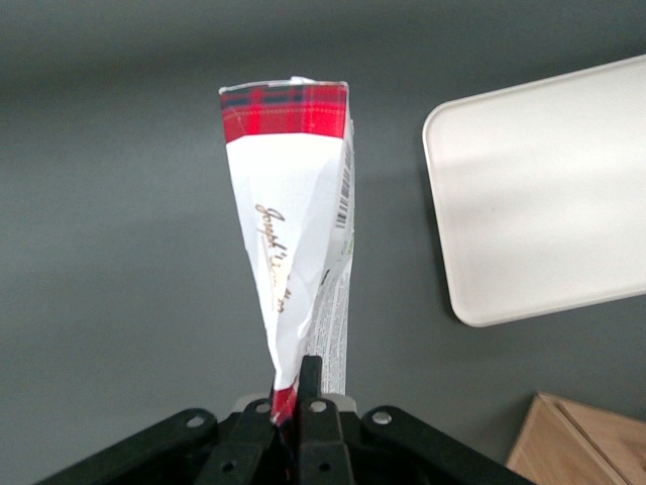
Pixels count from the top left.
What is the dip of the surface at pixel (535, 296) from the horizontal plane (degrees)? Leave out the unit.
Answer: 0
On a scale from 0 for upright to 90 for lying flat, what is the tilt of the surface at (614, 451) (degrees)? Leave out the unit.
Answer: 1
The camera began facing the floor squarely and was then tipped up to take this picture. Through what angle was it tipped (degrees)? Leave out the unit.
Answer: 11
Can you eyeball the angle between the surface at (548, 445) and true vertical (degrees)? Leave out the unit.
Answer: 2
